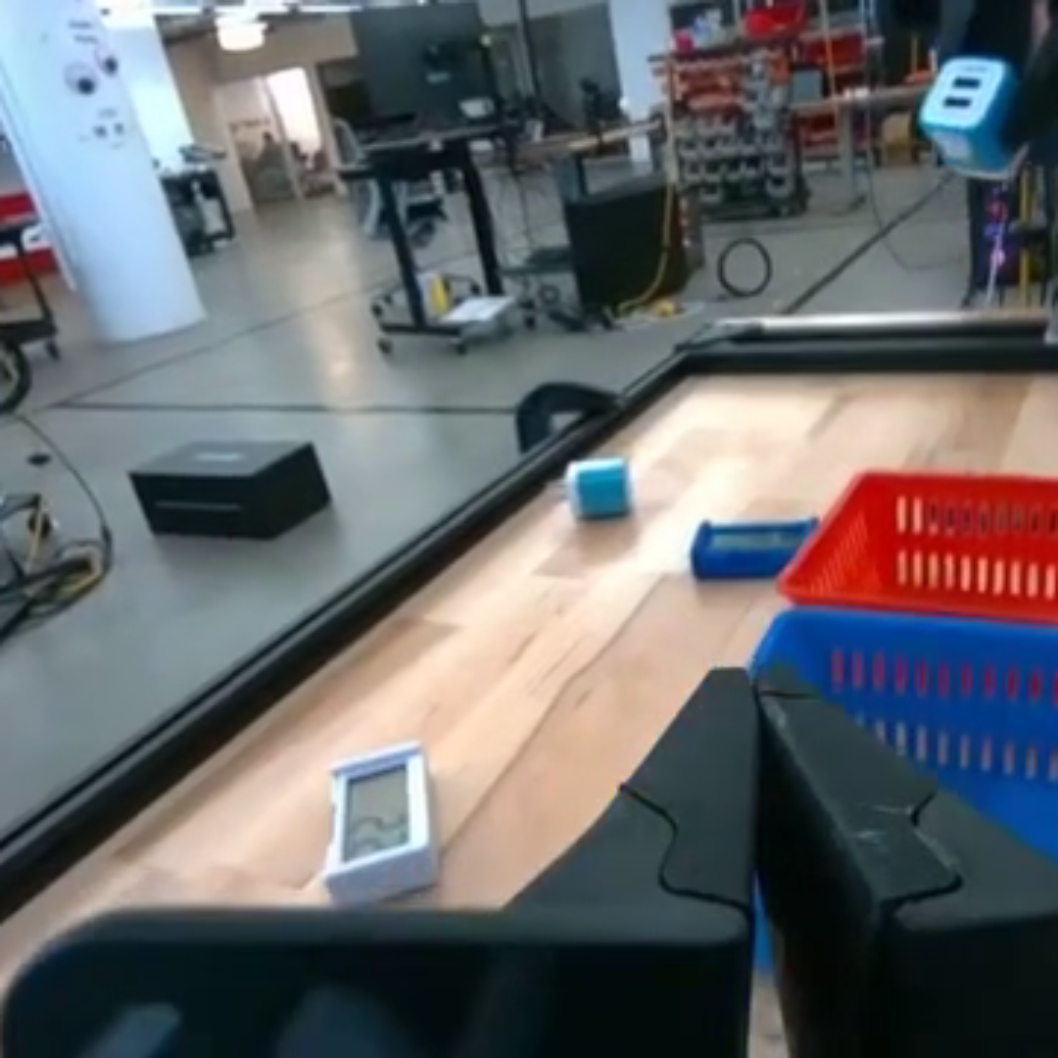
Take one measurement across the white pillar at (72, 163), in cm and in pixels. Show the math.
Physical size: about 64.6 cm
Edge pixels: (28, 181), (143, 136)
Size in pixels = sqrt((143 - 28)^2 + (181 - 136)^2) = 123 px
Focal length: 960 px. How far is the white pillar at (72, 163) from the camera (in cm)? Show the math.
Distance = focal length * physical size / size in pixels = 960 * 64.6 / 123 = 504.2 cm
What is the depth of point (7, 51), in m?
4.85
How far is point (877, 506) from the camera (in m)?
0.42
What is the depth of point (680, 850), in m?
0.06
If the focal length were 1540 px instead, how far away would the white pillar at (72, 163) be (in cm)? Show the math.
Distance = focal length * physical size / size in pixels = 1540 * 64.6 / 123 = 808.8 cm
